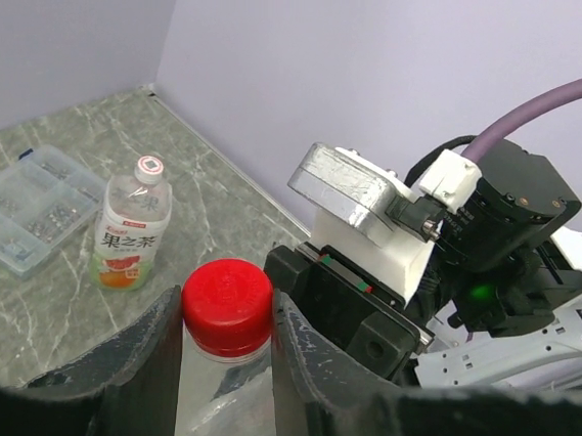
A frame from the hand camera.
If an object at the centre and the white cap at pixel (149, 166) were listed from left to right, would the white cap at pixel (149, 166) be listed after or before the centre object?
Before

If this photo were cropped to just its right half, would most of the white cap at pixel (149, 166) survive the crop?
No

